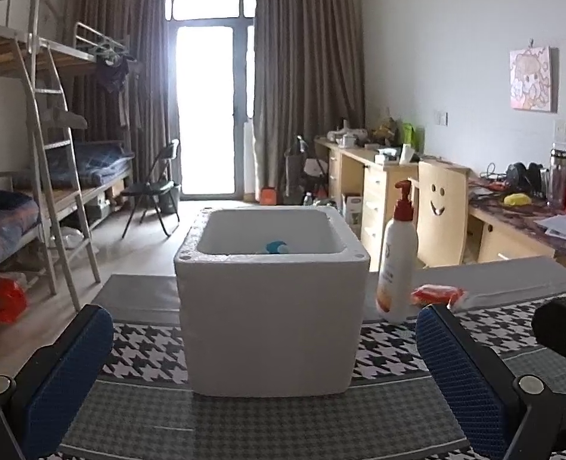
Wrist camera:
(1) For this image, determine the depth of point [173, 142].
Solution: 9.6 feet.
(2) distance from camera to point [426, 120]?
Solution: 8.2 feet.
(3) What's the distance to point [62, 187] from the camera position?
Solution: 8.3 feet.
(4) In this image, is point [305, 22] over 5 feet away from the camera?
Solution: Yes.
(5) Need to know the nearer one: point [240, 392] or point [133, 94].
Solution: Point [240, 392].
